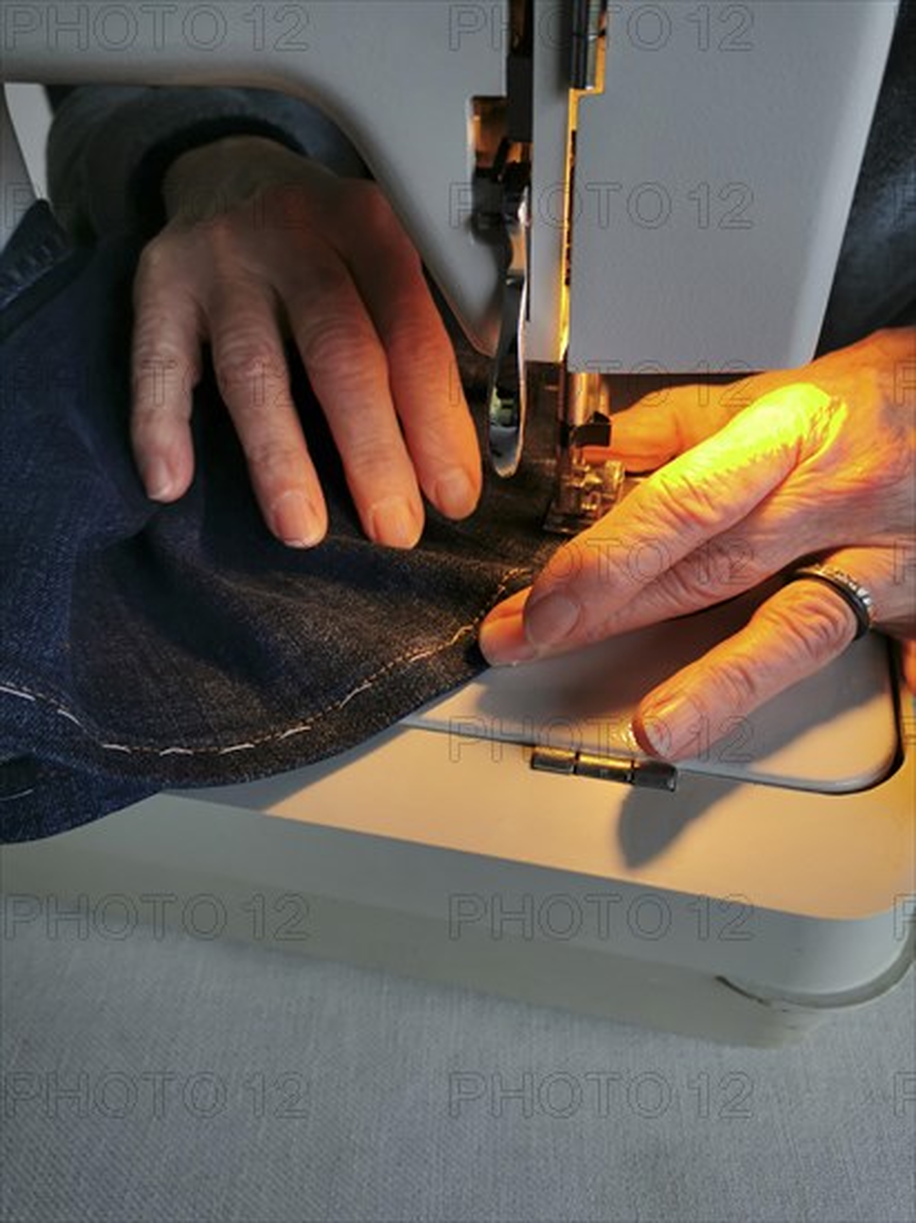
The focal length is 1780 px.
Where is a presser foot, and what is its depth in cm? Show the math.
Position in the image: (583, 494)
Opposite edges: (550, 532), (614, 459)
Apparent size = √((614 − 550)² + (532 − 459)²) = 97 px
Physical size ≈ 2.5 cm
Distance = focal length × physical size ÷ apparent size = 1780 × 2.5 ÷ 97 = 45.9 cm
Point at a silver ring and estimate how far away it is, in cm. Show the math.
Position in the image: (843, 590)
Opposite edges: (803, 565), (872, 617)
Apparent size = √((872 − 803)² + (617 − 565)²) = 86 px
Physical size ≈ 2.1 cm
Distance = focal length × physical size ÷ apparent size = 1780 × 2.1 ÷ 86 = 43.5 cm
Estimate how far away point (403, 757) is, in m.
0.42
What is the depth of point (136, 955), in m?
0.47
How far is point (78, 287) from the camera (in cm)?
48.5
